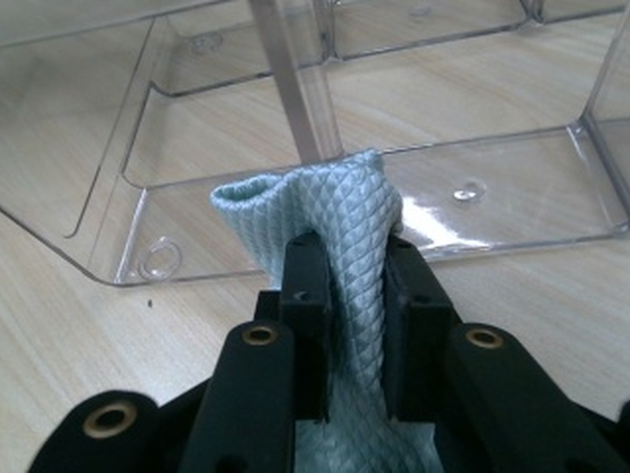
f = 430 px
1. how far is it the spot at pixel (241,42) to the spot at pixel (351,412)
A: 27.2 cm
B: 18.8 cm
B
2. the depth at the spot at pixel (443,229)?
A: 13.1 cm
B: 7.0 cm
A
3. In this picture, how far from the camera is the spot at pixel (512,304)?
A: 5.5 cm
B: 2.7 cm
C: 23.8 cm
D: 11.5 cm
D
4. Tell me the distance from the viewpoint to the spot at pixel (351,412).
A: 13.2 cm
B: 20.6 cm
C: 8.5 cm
C
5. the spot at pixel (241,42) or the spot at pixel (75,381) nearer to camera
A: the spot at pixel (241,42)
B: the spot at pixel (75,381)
B
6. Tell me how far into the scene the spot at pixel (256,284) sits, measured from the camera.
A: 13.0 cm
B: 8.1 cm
A
